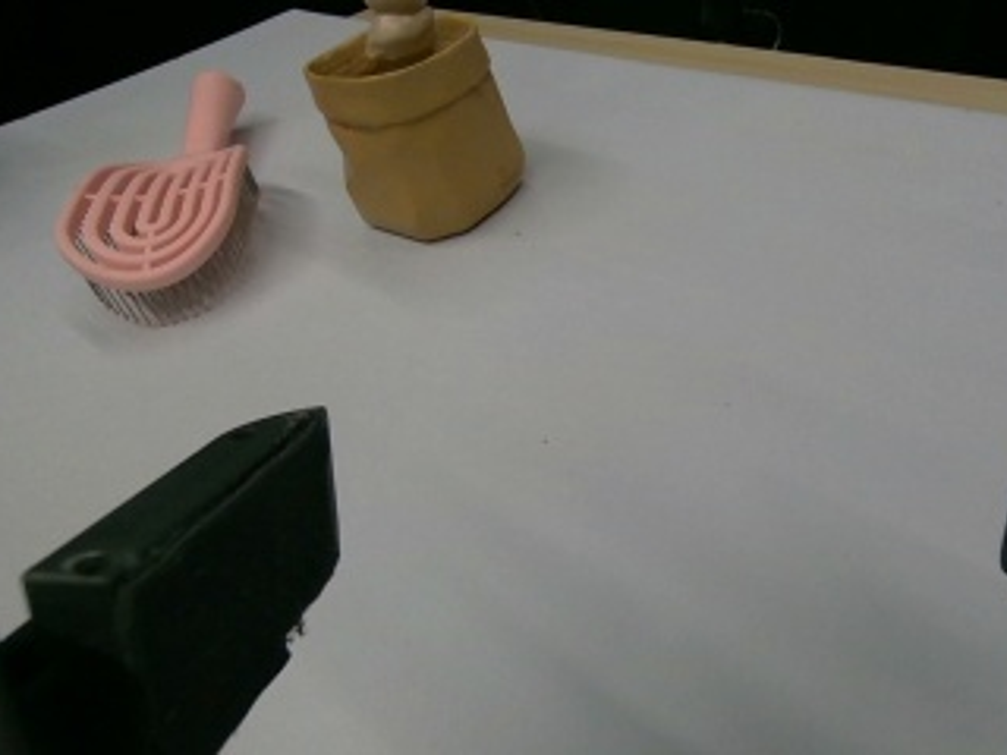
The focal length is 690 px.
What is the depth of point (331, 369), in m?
0.26
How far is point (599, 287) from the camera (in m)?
0.28
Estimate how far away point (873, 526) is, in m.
0.19
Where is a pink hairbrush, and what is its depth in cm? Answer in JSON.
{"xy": [152, 221], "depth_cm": 30.2}
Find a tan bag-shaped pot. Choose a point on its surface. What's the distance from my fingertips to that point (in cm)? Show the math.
Where the fingertips would meet: at (653, 430), depth ≈ 11.2 cm
Tan bag-shaped pot: at (416, 117), depth ≈ 27.5 cm
Forward = object depth - fingertip depth = 27.5 - 11.2 = 16.3 cm
Right of the fingertips ≈ -8.2 cm
Down from the fingertips ≈ -11.4 cm
Total distance = √(forward² + right² + down²) = √(16.3² + (-8.2)² + (-11.4)²) = 21.5 cm
